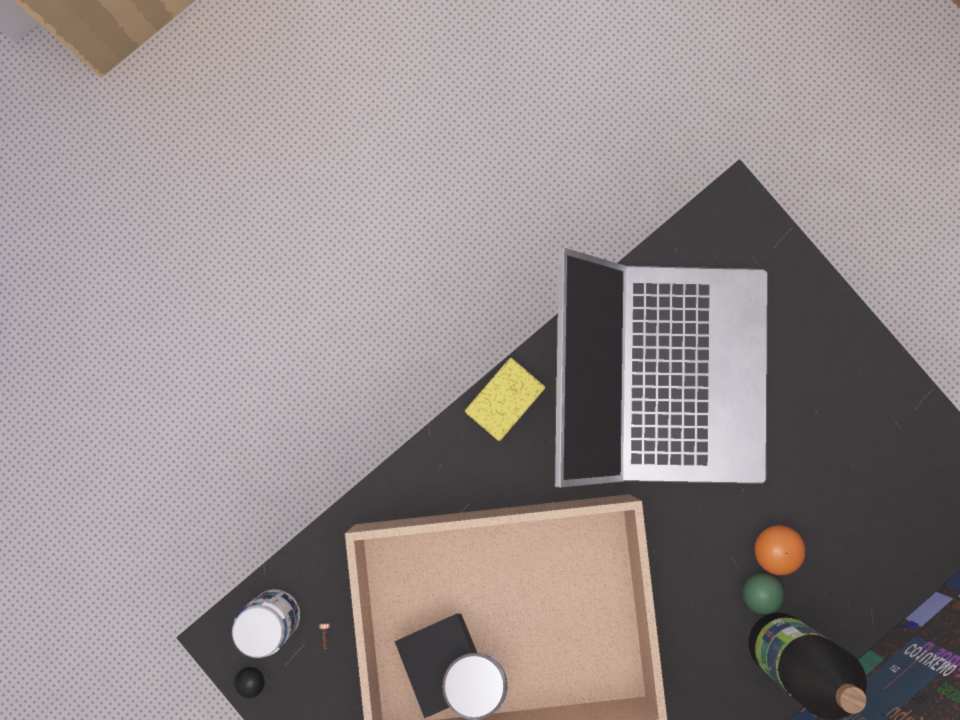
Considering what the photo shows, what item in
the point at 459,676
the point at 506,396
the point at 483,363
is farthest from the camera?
the point at 483,363

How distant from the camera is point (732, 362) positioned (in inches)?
61.80

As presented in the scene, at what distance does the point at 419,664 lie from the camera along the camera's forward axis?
1.489m

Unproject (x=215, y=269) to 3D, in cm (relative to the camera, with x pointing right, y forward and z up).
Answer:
(-54.9, 224.5, 18.8)

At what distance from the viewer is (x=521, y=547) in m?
1.565

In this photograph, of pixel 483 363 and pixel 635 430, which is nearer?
pixel 635 430

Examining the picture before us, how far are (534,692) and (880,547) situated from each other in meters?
0.543

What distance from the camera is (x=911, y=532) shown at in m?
1.570

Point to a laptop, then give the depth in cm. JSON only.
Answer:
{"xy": [660, 373], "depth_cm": 156.9}

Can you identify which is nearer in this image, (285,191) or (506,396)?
(506,396)

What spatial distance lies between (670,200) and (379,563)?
1.078 meters

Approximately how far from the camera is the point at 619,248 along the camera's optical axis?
7.377ft

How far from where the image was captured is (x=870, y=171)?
225.7 cm

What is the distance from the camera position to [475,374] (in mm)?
2235

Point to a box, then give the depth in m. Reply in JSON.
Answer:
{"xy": [434, 659], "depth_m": 1.487}

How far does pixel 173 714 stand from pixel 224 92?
128.5cm

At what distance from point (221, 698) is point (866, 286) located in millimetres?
1572

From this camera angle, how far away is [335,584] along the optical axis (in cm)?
156.5

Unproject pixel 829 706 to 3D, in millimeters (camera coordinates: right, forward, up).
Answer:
(416, 1289, -413)
